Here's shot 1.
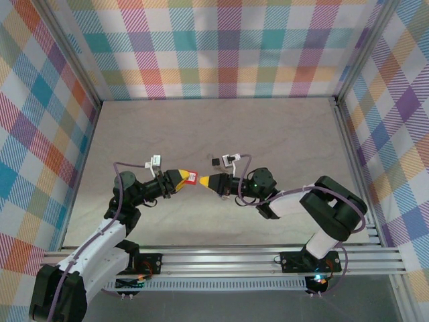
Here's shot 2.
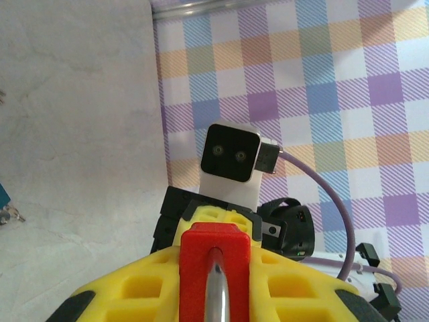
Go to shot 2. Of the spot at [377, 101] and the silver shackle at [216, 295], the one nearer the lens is the silver shackle at [216, 295].
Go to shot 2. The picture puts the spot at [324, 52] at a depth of 78.3 centimeters.
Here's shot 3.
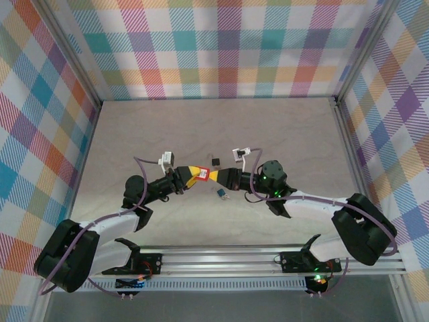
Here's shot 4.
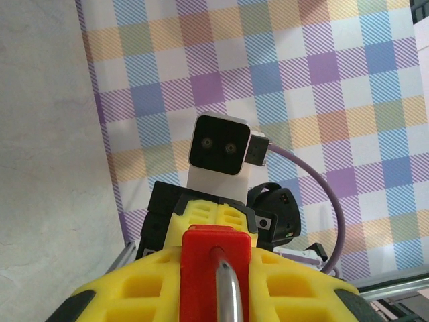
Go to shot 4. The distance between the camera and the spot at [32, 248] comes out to 33.1 centimeters.
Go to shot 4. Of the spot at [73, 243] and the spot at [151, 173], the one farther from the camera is the spot at [151, 173].
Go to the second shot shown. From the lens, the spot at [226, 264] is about 7.5 centimeters away.
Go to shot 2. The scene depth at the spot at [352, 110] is 77.0 centimeters.
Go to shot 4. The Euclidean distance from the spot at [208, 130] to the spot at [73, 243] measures 36.7 centimeters.
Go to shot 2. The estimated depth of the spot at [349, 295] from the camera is 6.0 centimeters.
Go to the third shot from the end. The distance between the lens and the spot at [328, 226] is 77.6 centimeters.
